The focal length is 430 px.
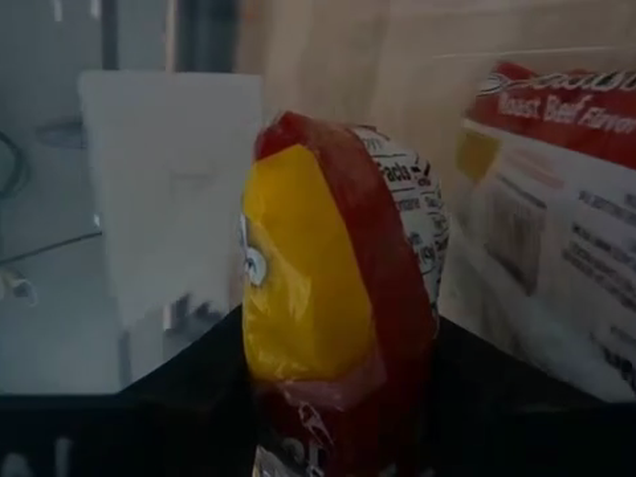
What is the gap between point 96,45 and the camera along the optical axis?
133.2 cm

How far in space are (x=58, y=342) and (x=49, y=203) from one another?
2.384 ft

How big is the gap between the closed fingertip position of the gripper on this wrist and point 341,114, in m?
0.097

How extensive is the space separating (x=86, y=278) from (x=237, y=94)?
1.785 m

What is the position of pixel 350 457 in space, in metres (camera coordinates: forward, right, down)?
(0.074, 0.006, 0.038)

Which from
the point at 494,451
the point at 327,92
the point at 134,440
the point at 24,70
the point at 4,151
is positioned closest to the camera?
the point at 134,440

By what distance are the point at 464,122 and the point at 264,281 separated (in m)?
0.114

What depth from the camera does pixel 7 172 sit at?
170.1cm

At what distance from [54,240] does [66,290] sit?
23.2cm

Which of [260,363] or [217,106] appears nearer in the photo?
[260,363]

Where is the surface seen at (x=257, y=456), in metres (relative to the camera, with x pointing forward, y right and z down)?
(0.081, -0.012, 0.042)

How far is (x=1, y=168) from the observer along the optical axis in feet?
5.588

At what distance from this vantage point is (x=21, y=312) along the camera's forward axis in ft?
6.652

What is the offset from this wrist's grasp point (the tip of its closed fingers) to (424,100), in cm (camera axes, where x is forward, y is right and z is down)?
(5.2, 3.5, -7.2)

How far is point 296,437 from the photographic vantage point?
7.5 cm

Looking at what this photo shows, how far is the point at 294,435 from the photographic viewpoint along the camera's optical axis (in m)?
0.075

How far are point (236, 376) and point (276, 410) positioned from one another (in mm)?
14

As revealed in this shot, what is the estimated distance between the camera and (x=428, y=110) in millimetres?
163

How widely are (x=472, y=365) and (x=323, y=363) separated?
0.024 m

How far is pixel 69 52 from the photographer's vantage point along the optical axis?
137.1 centimetres

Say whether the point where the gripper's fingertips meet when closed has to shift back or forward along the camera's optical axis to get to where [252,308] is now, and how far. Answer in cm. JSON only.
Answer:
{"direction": "back", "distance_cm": 3.7}

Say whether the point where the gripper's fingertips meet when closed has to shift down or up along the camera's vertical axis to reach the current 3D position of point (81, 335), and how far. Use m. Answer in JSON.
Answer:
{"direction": "down", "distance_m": 0.418}

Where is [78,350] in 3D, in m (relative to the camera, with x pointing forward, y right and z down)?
(1.907, -1.104, 0.516)

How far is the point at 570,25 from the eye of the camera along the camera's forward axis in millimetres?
137

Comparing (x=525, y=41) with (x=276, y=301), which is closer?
(x=276, y=301)

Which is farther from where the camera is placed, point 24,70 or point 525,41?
point 24,70

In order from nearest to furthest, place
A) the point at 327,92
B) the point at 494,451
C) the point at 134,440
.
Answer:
the point at 134,440 → the point at 494,451 → the point at 327,92
